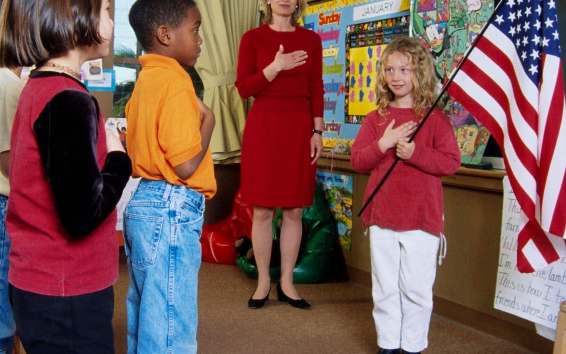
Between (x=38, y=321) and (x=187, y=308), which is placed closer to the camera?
(x=38, y=321)

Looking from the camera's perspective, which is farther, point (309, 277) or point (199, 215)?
point (309, 277)

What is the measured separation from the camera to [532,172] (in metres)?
2.20

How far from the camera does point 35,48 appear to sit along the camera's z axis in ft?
4.30

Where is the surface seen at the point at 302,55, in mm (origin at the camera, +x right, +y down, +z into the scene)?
(94, -596, 3405)

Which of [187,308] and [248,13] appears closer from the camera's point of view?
[187,308]

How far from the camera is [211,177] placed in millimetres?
1764

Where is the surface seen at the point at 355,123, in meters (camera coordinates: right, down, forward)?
(0.42, -0.31, 4.11)

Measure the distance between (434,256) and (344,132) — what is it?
5.85 feet

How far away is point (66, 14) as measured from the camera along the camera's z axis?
4.27ft

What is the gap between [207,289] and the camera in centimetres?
388

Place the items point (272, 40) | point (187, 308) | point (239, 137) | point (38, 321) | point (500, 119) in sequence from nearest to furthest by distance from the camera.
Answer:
point (38, 321) → point (187, 308) → point (500, 119) → point (272, 40) → point (239, 137)

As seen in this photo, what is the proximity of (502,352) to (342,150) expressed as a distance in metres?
1.61

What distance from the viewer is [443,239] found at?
8.29 ft

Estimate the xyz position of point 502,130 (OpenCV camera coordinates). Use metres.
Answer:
(0.70, -0.15, 2.27)

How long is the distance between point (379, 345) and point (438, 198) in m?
0.59

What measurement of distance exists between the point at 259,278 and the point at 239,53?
117 centimetres

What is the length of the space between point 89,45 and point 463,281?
7.98 feet

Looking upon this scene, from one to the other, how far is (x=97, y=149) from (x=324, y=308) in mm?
2425

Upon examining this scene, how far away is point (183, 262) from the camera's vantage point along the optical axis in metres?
1.69

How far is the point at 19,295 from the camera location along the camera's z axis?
1.32 meters

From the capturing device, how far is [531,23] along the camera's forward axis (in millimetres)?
2198

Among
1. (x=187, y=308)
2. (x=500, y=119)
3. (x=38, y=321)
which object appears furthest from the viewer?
(x=500, y=119)
